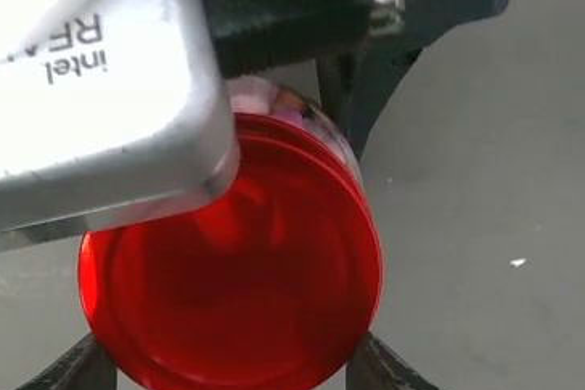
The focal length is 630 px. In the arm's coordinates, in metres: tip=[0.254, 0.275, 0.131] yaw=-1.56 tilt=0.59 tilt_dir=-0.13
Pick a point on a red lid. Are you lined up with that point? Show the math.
Red lid: pixel (230, 273)
Where the gripper would land: (234, 347)
Offset right in the image ≈ -0.002 m
Offset up in the image ≈ 0.022 m
Image right, in the arm's axes = (cos(yaw), sin(yaw)) = (cos(-1.56), sin(-1.56)) = (0.011, -1.000)
Image up, in the arm's axes = (-sin(yaw), cos(yaw)) = (1.000, 0.011)
Move = offset right × image right + offset up × image up = -0.002 × (0.011, -1.000) + 0.022 × (1.000, 0.011) = (0.022, 0.002) m
Goal = tip + move = (0.254, 0.275) + (0.022, 0.002) = (0.276, 0.277) m
Distance to move = √(0.022² + 0.002²) = 0.022 m
Lined up (within 0.02 m)? 0.022 ≥ 0.02, so no
